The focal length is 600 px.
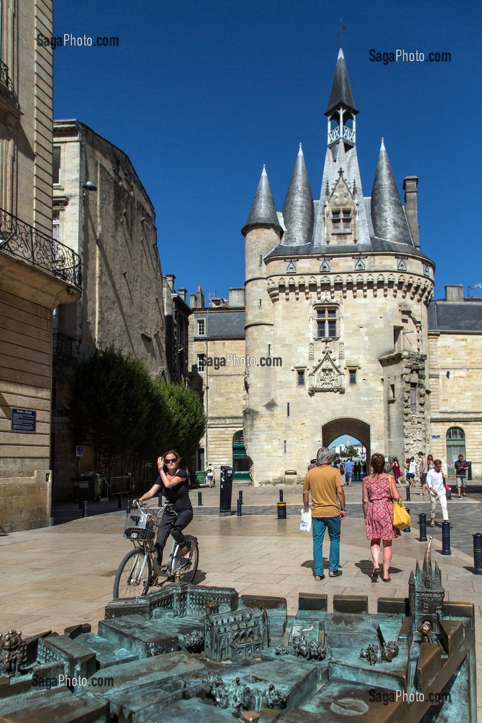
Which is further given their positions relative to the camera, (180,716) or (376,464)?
(376,464)

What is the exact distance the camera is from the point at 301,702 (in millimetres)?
2611

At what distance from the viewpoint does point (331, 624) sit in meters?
3.58

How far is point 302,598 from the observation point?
12.6 feet

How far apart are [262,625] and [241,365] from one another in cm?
4354

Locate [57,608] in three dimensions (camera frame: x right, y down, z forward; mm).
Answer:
(-1817, 2444, 5988)

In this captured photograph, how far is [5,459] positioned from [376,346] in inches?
952

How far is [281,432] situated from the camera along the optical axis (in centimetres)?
3284

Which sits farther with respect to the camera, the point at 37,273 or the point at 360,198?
the point at 360,198

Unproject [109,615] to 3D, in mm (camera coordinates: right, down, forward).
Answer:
(-817, 1577, 3748)

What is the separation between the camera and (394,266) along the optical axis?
33.3 metres

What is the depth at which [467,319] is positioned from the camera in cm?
4247

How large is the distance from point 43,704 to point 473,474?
39316 mm

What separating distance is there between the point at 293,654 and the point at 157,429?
81.7ft

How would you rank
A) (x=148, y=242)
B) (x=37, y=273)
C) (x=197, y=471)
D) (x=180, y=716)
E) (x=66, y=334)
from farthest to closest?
(x=197, y=471)
(x=148, y=242)
(x=66, y=334)
(x=37, y=273)
(x=180, y=716)

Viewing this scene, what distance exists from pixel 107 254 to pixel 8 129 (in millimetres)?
13940

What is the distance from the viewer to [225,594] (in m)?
3.93

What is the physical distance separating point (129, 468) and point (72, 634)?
24795 mm

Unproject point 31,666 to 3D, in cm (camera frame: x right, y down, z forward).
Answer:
(-104, 151, 299)

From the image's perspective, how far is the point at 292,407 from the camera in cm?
3303

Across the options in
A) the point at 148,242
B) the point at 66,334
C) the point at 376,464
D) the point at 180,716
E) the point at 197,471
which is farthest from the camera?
the point at 197,471

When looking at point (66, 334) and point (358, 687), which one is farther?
point (66, 334)

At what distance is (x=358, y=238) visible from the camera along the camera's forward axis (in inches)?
1377
